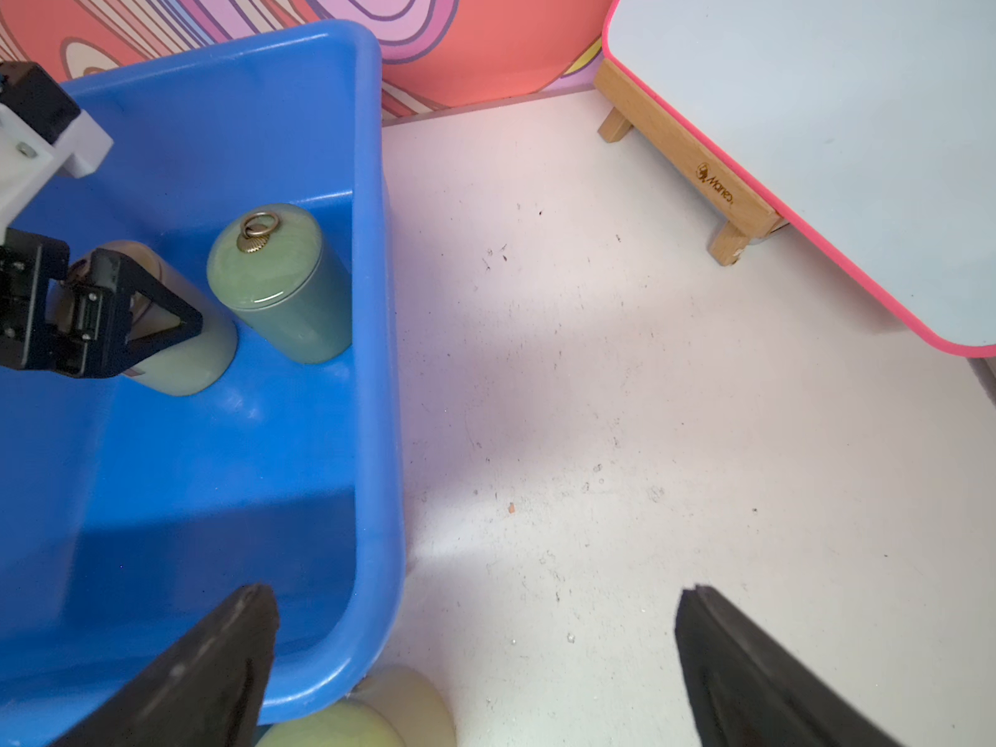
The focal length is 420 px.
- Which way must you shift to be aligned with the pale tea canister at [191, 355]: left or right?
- Left.
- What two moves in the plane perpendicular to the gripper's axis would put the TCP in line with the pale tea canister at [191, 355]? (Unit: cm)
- It's 22.9 cm left and 4.6 cm down in the gripper's frame.
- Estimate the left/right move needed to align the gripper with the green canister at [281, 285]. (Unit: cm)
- 13.4 cm left, more or less.
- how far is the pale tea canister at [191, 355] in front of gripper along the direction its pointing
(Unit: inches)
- Around 9.1 in forward.
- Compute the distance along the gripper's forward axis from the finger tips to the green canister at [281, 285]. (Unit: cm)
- That'd be 20.3 cm.
